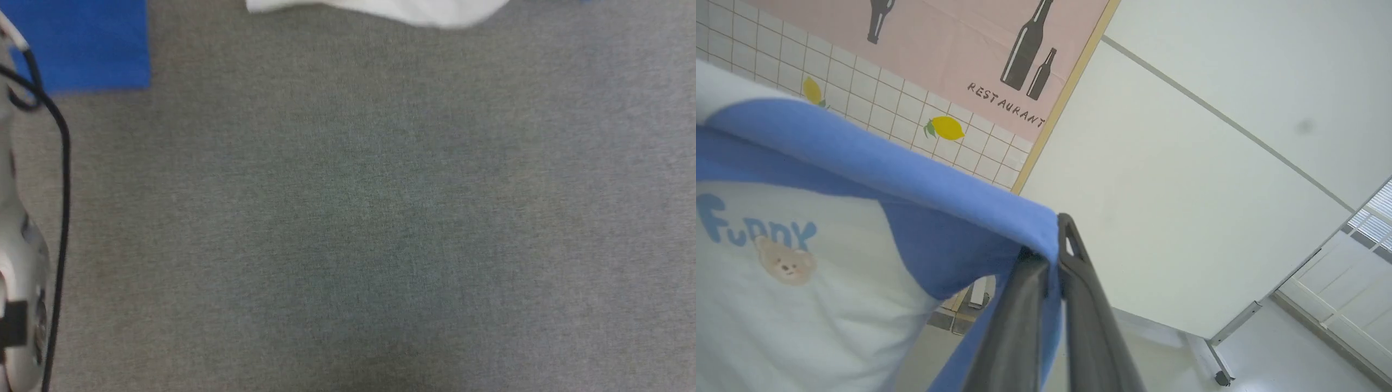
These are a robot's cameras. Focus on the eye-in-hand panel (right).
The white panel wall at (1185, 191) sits 86.5 centimetres from the camera.
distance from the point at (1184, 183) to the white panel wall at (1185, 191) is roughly 3.1 centimetres
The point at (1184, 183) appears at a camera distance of 85.1 centimetres.
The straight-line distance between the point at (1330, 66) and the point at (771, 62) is 134.9 centimetres.
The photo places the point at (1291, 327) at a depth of 201.8 centimetres.
